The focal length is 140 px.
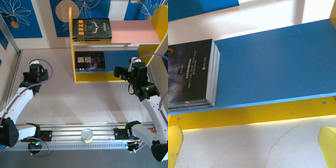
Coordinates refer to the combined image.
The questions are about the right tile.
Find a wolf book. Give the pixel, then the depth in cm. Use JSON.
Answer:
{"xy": [175, 75], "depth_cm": 27.0}

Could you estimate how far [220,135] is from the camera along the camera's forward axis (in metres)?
0.379

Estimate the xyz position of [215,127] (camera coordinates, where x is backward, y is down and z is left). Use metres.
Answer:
(-0.387, 0.123, 0.104)

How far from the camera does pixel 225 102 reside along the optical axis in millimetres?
266

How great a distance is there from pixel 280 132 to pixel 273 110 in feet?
0.200

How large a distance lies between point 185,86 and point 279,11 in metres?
0.434

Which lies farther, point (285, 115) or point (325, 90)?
point (285, 115)

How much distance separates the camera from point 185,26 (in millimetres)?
535

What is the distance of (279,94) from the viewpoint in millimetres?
252

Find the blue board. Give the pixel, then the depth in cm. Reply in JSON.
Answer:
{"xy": [277, 59], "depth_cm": 29.3}

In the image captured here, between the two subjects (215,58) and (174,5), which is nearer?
(215,58)

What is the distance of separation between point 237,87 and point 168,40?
49.2cm

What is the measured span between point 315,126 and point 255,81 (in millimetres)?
202

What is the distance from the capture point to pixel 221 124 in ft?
1.267

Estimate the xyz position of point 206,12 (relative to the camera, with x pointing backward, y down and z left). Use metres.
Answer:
(-0.492, -0.261, 0.165)

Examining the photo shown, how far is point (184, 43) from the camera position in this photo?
308 millimetres

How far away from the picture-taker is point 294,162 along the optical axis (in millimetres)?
317

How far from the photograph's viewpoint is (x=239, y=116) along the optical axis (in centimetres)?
38.9

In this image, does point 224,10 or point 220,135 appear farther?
point 224,10
